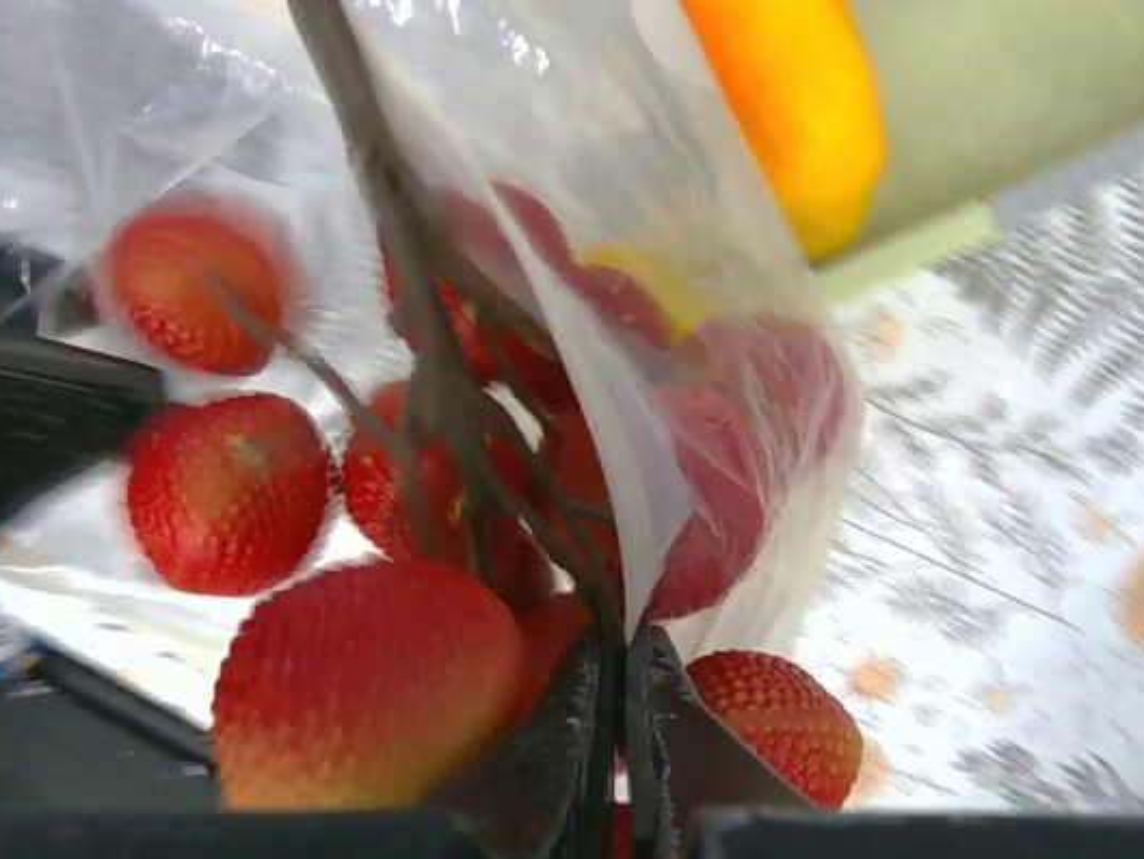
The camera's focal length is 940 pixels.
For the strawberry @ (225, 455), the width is 0.03 m.
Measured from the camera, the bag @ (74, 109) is 0.35 m away.
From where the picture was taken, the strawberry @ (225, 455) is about 0.16 m away.
